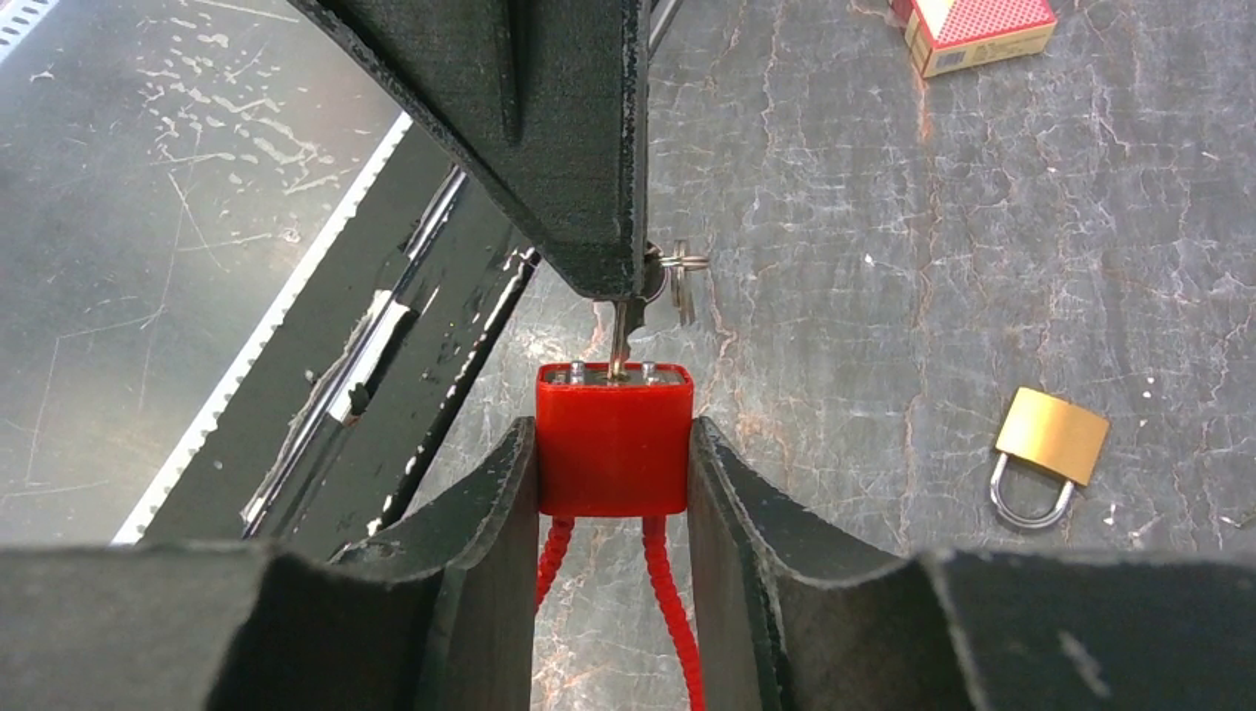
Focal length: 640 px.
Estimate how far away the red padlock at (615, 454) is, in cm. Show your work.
Physical span ≈ 3.0 cm
Opposite edges: (615, 381), (615, 516)
Span in the image = 516 − 381 = 135 px
Depth = focal length × physical span / span in the image = 640 × 3.0 / 135 = 14.2 cm
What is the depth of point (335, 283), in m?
0.358
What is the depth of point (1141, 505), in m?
0.263
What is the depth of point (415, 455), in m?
0.317
